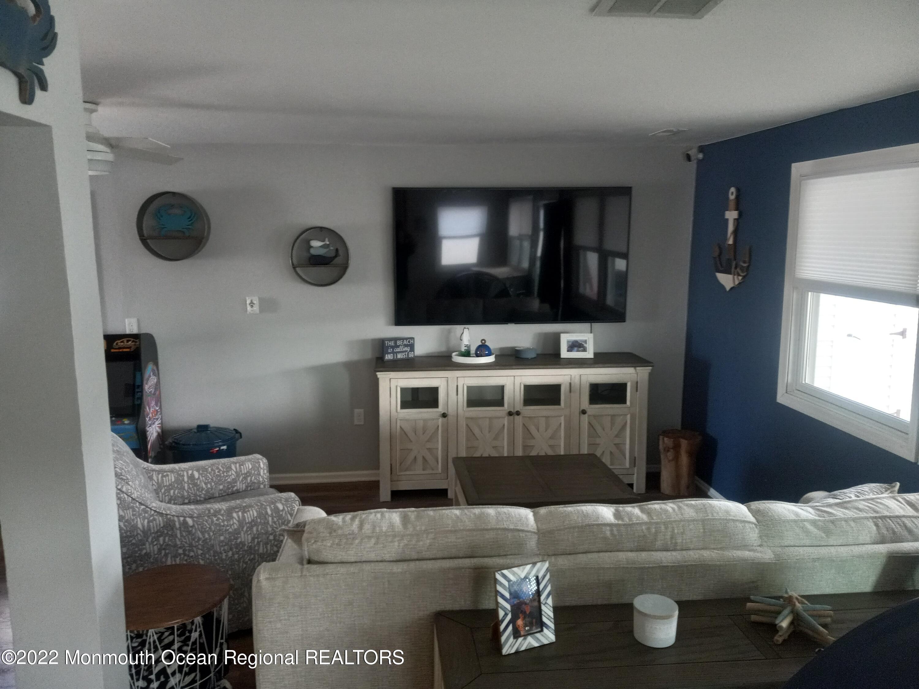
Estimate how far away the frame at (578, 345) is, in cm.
513.0
